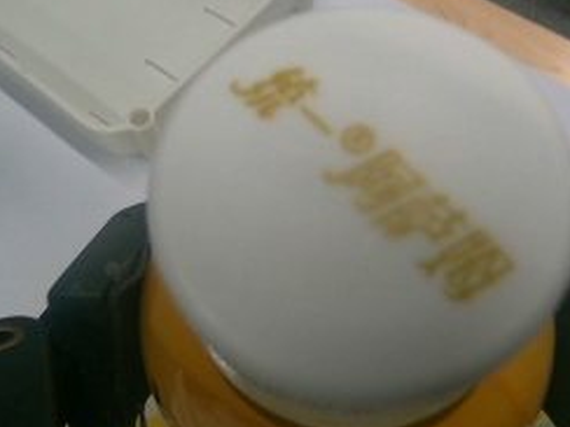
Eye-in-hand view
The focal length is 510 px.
What's the depth to pixel x=117, y=407?
Answer:
73 millimeters
What's the depth to pixel x=43, y=96?
Answer:
316 millimeters
What's the depth to pixel x=531, y=43?
Answer:
388 millimeters
